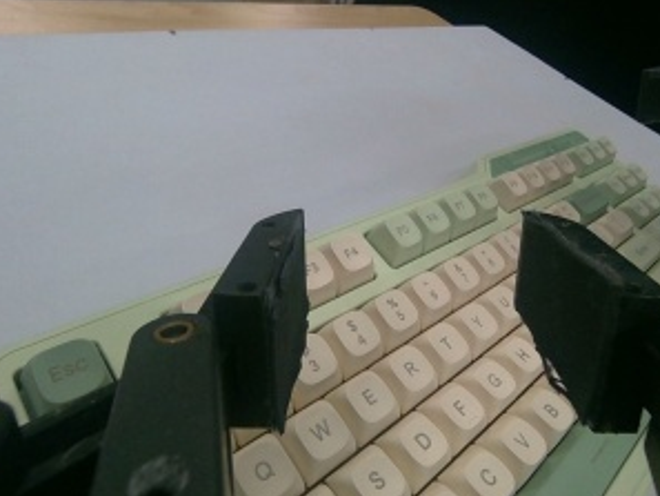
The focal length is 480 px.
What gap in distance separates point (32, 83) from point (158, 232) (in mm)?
129

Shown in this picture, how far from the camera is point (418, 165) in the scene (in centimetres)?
30.5

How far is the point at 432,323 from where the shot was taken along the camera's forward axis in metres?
0.173

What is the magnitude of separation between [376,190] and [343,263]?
112 mm

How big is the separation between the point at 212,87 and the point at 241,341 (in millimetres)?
265

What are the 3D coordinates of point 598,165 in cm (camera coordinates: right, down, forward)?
(17.2, -5.3, 29.6)

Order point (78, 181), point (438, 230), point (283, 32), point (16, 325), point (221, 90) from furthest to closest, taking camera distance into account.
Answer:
point (283, 32), point (221, 90), point (78, 181), point (438, 230), point (16, 325)

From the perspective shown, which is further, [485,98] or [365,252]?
[485,98]

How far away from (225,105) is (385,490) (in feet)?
0.794

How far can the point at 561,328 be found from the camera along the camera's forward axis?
0.286 feet

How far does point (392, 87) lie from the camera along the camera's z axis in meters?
0.379

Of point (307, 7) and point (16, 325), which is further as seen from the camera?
point (307, 7)

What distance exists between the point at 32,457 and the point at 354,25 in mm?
501

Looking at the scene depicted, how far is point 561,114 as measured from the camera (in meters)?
0.435

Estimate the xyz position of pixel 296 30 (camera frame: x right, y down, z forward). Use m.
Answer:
(-0.030, -0.199, 0.441)

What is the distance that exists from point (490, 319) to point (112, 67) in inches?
10.35

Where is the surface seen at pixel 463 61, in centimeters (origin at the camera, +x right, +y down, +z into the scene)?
(13.3, -18.6, 46.9)

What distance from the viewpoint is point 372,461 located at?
0.429 ft

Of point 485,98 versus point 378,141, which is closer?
point 378,141

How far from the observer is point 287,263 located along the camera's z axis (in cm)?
9.1

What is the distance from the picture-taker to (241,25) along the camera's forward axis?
1.367 ft

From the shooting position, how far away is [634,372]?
0.238 feet

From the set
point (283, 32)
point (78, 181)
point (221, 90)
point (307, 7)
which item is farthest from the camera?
point (307, 7)
